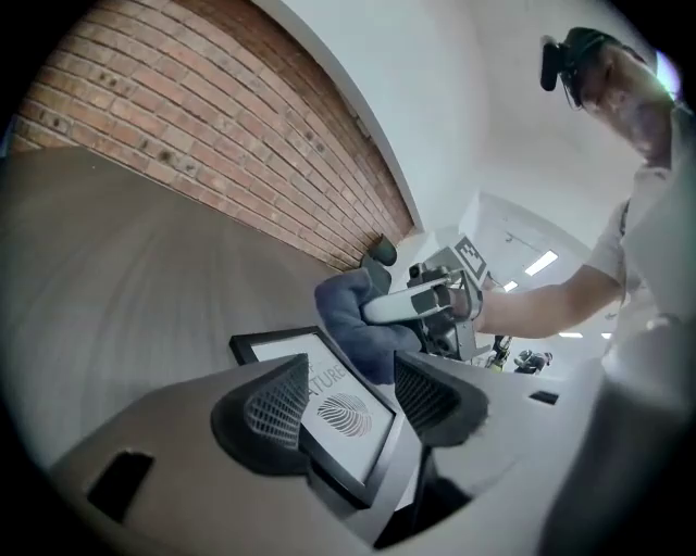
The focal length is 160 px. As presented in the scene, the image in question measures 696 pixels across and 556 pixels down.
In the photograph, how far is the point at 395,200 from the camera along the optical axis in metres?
1.081

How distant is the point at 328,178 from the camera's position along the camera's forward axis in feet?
2.294

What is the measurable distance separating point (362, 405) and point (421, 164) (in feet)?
3.721

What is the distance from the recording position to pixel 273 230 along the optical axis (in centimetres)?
66.9

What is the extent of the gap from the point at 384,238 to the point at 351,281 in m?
1.025

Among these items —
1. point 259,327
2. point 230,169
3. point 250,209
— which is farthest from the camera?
point 250,209

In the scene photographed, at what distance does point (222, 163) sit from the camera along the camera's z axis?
0.405 metres

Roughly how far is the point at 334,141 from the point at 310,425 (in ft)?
2.882

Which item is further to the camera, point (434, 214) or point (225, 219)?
point (434, 214)

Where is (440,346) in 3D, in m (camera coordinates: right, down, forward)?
(0.112, 0.089, 0.181)

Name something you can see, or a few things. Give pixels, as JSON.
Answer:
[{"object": "brick wall", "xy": [196, 142]}]

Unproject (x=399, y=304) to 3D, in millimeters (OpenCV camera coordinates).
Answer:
(45, 27, 148)

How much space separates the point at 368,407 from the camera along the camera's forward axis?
180 millimetres

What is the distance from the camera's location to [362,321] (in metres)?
0.136

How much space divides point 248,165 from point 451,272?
2.245 ft

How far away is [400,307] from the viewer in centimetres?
14.8

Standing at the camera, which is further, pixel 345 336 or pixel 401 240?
pixel 401 240

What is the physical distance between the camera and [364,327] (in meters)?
0.133
